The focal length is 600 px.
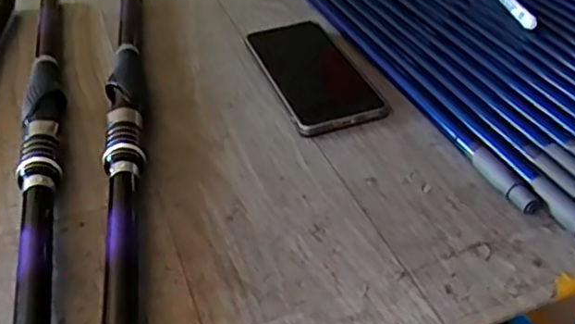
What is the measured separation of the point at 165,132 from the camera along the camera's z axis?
18.90 inches

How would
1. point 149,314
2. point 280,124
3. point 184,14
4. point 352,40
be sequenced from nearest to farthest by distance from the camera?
1. point 149,314
2. point 280,124
3. point 352,40
4. point 184,14

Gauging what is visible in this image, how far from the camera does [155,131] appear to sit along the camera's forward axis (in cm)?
48.0

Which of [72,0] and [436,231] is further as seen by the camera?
[72,0]

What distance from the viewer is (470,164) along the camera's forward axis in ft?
1.399

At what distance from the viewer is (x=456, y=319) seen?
335 mm

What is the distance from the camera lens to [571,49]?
539 mm

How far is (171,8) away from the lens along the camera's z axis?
0.658 metres

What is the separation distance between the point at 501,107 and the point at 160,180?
0.878ft

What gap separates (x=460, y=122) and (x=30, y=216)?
31.2cm

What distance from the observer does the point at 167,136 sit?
0.477 meters

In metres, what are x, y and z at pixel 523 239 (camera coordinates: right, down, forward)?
(0.147, 0.048, 0.375)

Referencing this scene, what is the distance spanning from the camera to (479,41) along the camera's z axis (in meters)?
0.547

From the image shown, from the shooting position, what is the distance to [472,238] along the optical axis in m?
0.379

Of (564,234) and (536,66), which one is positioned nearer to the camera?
(564,234)

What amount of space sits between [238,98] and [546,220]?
264mm

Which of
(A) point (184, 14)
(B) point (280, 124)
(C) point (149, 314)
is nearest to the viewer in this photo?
(C) point (149, 314)

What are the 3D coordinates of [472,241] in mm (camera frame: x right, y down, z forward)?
(116, 50, 377)

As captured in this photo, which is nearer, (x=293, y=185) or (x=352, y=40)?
(x=293, y=185)

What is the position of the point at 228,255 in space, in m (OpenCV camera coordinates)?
(-0.037, 0.058, 0.378)

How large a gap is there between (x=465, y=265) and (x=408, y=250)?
0.115 feet

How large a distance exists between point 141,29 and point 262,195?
284 millimetres

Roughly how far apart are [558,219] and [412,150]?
11.3 cm
